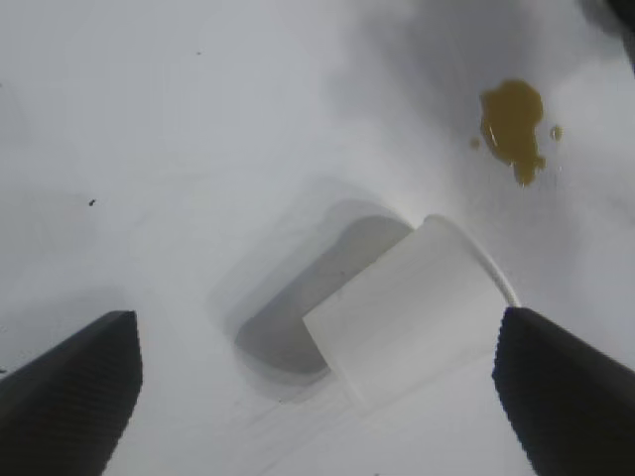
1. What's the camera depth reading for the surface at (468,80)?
272 millimetres
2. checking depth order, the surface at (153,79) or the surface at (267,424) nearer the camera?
the surface at (153,79)
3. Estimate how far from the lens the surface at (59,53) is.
204 millimetres
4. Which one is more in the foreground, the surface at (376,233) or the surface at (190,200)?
the surface at (190,200)
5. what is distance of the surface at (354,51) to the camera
247 millimetres
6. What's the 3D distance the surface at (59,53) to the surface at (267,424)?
188 millimetres
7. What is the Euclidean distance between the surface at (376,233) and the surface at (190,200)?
94 millimetres
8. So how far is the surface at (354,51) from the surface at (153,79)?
95 millimetres
